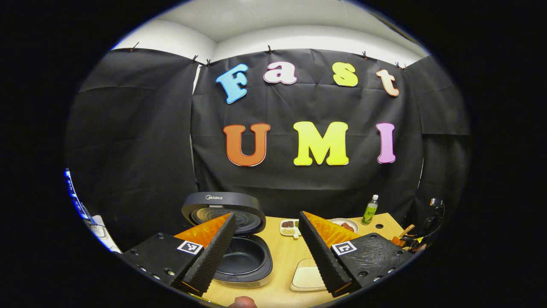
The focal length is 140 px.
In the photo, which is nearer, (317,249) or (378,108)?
(317,249)

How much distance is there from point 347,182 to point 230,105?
37.40 inches

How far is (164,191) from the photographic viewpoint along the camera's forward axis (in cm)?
65.5

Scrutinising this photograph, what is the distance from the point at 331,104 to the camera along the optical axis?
730mm

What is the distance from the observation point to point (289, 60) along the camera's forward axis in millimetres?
748

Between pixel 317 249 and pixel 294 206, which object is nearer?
pixel 317 249

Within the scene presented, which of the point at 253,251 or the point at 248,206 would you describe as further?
the point at 253,251

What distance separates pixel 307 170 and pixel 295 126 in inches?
12.14

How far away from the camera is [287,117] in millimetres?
801

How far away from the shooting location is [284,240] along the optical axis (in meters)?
0.507

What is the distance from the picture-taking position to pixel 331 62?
2.257 feet

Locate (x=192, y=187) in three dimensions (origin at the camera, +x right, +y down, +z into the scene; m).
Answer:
(-0.592, 0.270, 0.865)

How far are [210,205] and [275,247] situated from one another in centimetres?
41.0

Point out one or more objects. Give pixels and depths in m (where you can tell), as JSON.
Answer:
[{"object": "rice cooker", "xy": [241, 256], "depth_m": 0.364}, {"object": "wooden table", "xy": [280, 265]}, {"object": "pale flat tray", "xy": [308, 277]}]

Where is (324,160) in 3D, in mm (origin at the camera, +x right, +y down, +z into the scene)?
(313, 34, 760)

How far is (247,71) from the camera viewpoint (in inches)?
32.00

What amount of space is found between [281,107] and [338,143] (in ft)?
1.402

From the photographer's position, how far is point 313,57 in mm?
707
